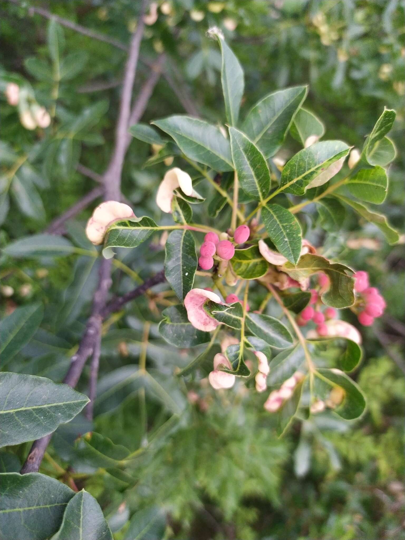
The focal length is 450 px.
- the dark brown branch near (x=105, y=265) camera distance: 285 mm.
- grip width for the background leaf near (x=198, y=141): 18 mm.
- the cluster of pink berries near (x=317, y=313) depth value: 237 mm.
- Euclidean the background leaf near (x=198, y=141)–the green leaflet near (x=230, y=80): 37 mm.
- the green leaflet near (x=230, y=80) camera depth: 210 mm.
